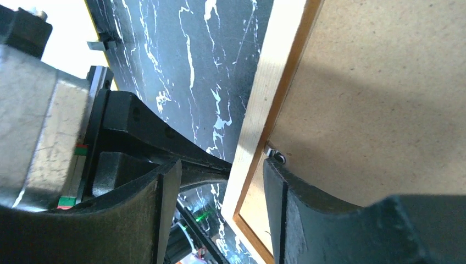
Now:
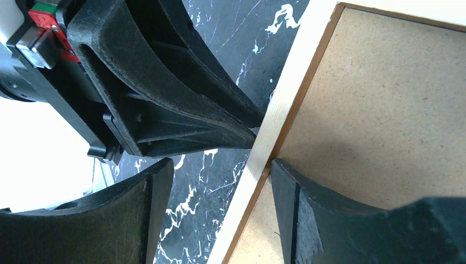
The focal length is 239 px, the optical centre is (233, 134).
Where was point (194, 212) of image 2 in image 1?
[230, 120]
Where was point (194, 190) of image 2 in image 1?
[218, 89]
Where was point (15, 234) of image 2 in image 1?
on the gripper
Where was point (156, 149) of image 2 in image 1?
moved
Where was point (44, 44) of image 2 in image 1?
moved
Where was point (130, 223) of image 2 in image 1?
on the gripper
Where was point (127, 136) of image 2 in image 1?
moved
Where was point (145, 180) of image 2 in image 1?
on the gripper
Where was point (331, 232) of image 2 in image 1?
on the gripper
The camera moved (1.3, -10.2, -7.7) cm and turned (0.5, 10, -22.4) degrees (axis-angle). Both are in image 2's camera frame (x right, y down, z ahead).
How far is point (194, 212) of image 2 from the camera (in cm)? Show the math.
In image 1: (230, 120)
Lens distortion: small
Without the rotation = (230, 120) rotated by (-0.5, -10, 22.4) degrees = (194, 114)
Disparity in y = 114 − 212 = -98 px
Pixels from centre = 114 − 134 = -20 px
Depth = (focal length × move down − pixels from centre × move ahead) ÷ disparity = (239 × (-10.2) − (-20) × (-7.7)) ÷ (-98) = (-2437.8 − 154) ÷ (-98) = -2591.8 ÷ (-98) = 26.4 cm
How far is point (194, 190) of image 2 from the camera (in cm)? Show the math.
In image 1: (218, 89)
Lens distortion: small
Without the rotation = (218, 89) rotated by (-0.5, -10, 22.4) degrees = (195, 80)
Disparity in y = 80 − 190 = -110 px
Pixels from centre = 80 − 134 = -54 px
Depth = (focal length × move down − pixels from centre × move ahead) ÷ disparity = (239 × (-10.2) − (-54) × (-7.7)) ÷ (-110) = (-2437.8 − 415.8) ÷ (-110) = -2853.6 ÷ (-110) = 25.9 cm
